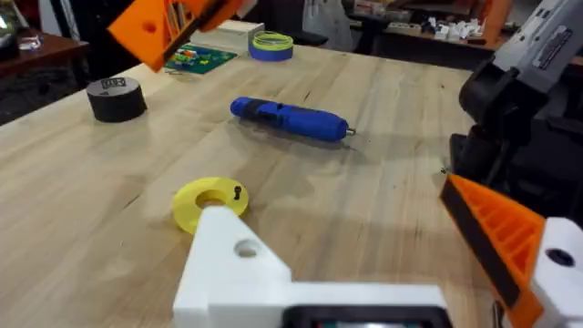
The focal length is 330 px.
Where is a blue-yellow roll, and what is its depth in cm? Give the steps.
Pixel: (269, 42)
Opposite edges: (248, 46), (293, 46)
Size in the image = 293 − 248 = 45 px
Physical size ≈ 12.0 cm
Distance = focal length × physical size ÷ size in the image = 330 × 12.0 ÷ 45 = 88.0 cm
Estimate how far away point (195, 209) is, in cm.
38.1
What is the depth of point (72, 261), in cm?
33.4
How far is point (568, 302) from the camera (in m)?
0.092
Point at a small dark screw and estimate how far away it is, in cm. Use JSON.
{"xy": [238, 192], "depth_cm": 39.8}
